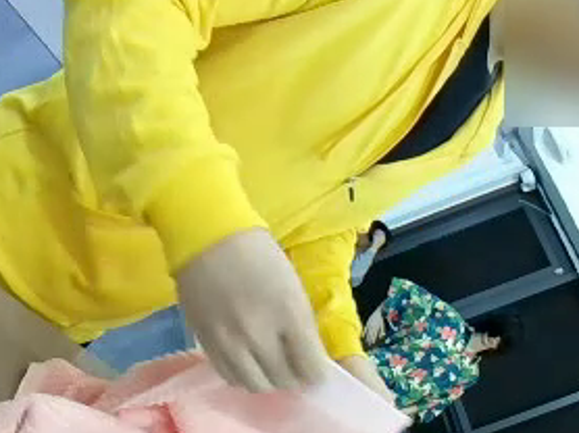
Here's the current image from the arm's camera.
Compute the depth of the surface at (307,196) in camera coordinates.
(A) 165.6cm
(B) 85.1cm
B
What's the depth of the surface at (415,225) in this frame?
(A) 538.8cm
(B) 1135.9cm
A
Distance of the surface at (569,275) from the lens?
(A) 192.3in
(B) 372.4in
A
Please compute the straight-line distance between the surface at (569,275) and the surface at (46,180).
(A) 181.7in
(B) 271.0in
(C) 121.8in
A
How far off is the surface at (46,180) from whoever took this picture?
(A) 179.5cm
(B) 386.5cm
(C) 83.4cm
C
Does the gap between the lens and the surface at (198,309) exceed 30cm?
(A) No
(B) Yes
B
